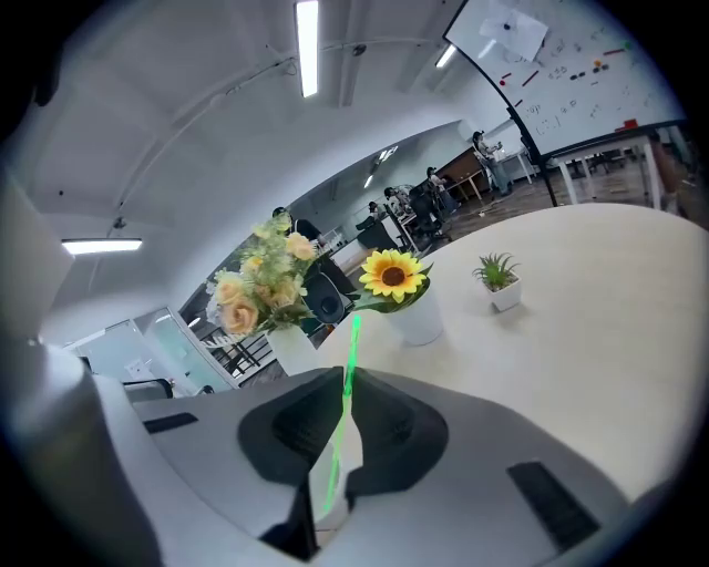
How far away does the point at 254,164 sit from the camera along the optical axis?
87.21 inches

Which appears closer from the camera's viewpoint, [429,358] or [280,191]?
[429,358]

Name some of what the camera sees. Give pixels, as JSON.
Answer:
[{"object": "thin green star stick", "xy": [355, 336]}]

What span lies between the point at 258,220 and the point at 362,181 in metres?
3.56

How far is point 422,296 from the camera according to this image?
0.777ft

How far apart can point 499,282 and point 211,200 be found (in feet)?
11.89

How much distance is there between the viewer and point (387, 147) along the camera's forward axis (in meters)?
2.52

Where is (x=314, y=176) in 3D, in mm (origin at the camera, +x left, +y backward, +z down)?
(643, -2434, -1795)

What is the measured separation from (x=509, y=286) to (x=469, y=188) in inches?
214.52

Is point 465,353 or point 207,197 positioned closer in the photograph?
point 465,353

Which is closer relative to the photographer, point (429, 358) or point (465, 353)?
point (465, 353)

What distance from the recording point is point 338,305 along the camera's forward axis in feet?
4.27

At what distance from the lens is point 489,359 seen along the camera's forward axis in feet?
0.58

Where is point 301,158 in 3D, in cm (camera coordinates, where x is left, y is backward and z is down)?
(85.9, -234.6, -212.5)

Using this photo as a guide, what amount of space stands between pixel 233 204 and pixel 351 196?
3.35 meters

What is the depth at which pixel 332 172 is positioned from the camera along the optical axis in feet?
8.09

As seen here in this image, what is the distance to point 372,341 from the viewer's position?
0.39 meters

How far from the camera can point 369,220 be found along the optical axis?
256.6 centimetres
